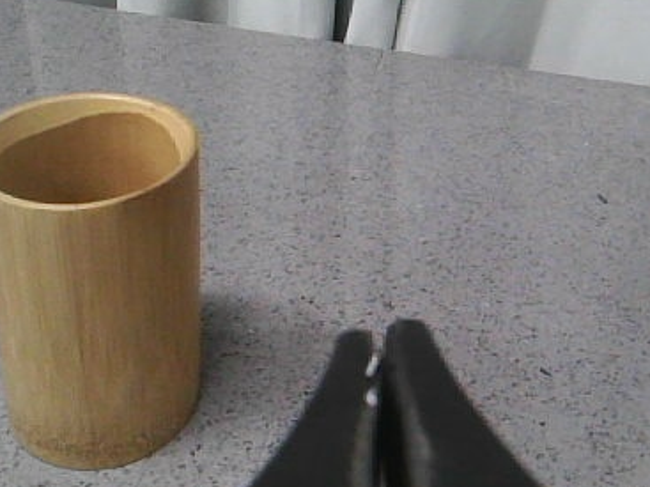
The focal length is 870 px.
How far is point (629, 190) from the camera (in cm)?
57.7
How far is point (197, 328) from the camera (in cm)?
36.3
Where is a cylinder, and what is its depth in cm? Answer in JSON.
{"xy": [82, 177], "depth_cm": 36.0}
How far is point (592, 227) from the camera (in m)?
0.536
